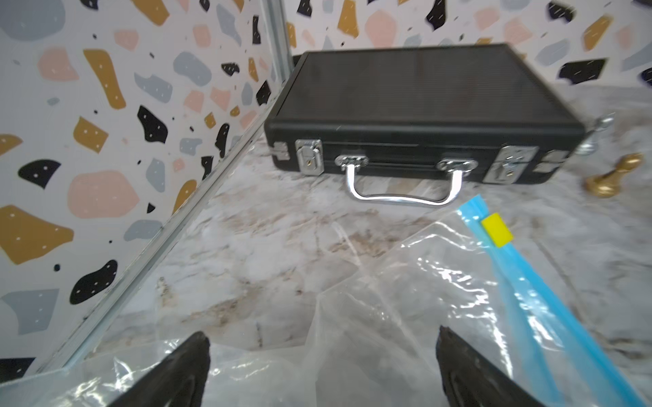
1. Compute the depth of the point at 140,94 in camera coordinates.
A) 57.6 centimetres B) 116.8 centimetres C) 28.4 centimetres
C)
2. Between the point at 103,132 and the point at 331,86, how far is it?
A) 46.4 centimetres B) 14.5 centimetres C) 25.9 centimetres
C)
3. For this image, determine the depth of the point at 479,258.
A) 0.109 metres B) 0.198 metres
B)
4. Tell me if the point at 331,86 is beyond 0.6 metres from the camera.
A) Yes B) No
B)
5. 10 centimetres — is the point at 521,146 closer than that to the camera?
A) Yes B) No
B)
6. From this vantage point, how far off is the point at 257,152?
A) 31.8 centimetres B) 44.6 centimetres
A)
